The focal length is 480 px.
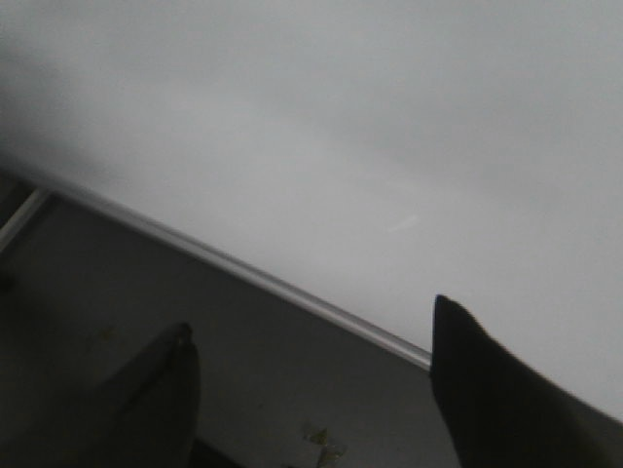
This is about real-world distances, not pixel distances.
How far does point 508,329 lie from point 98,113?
0.387 metres

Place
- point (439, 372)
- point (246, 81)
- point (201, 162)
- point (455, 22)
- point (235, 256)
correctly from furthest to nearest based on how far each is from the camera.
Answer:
1. point (235, 256)
2. point (201, 162)
3. point (246, 81)
4. point (455, 22)
5. point (439, 372)

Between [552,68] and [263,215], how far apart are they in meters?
0.239

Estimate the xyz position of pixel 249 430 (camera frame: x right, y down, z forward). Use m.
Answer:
(-0.126, 0.444, 1.034)

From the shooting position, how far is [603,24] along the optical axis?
25.0cm

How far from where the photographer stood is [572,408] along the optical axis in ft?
0.243

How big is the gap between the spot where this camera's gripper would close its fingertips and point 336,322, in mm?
320

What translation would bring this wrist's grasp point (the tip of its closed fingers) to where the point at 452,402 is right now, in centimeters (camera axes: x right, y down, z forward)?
(2.8, 0.6, -1.3)

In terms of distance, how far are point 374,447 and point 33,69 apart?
928mm

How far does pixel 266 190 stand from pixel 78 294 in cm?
94.7

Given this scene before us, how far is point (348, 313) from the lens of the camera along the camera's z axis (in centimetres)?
42.8

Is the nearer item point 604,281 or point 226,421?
point 604,281

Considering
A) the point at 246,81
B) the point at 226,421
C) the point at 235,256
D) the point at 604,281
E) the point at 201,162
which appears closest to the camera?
the point at 604,281

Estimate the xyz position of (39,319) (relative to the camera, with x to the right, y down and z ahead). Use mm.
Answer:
(-636, 228, 1144)

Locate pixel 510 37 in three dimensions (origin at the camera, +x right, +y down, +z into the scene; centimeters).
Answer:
(11.3, -10.4, 27.1)

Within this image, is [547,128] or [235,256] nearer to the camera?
[547,128]

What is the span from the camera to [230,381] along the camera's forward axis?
1080mm

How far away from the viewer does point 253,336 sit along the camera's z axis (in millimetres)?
1116

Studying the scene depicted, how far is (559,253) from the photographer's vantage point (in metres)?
0.315

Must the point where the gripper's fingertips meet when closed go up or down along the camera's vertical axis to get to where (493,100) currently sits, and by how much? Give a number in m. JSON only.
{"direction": "up", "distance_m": 0.105}

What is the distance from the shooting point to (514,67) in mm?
277

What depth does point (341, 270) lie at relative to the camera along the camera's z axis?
15.91 inches

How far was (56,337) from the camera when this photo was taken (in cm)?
112.4

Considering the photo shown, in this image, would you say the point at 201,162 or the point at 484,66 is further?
the point at 201,162

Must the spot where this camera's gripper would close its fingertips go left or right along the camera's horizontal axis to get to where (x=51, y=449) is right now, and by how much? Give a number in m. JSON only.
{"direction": "left", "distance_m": 0.038}

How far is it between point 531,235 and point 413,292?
0.102 m

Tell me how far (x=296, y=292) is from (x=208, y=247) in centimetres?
9.6
